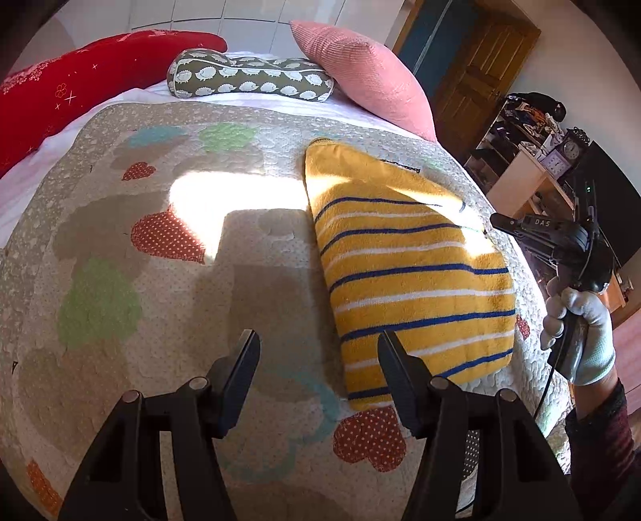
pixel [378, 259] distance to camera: 189 mm
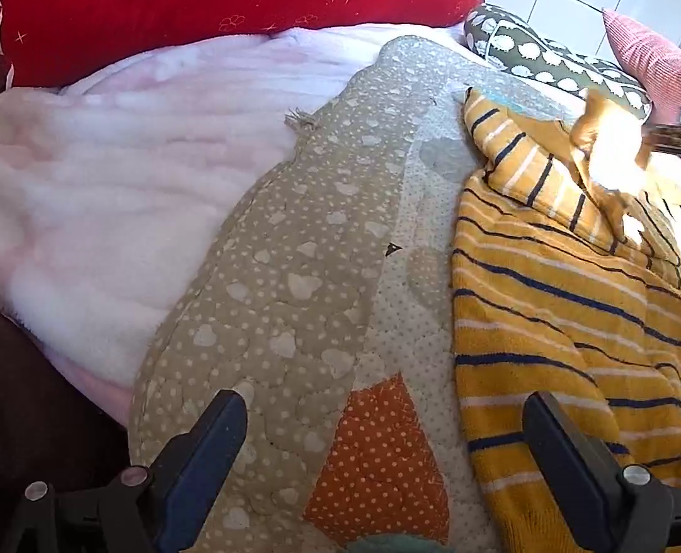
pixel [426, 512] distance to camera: 147 mm
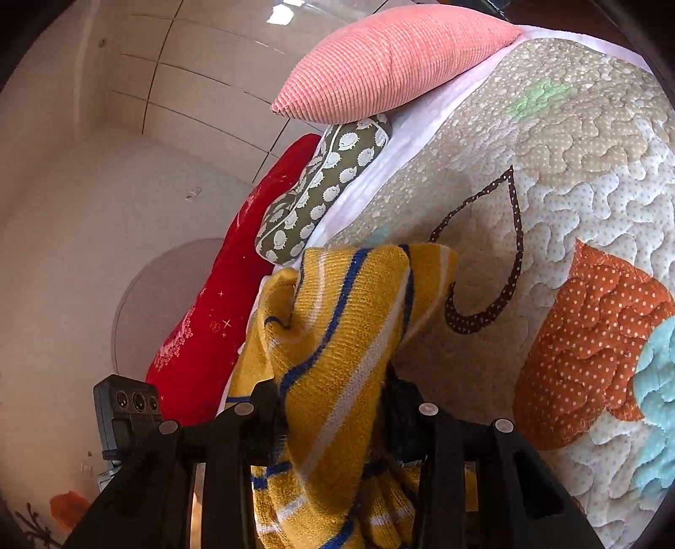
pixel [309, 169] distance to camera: 562 mm
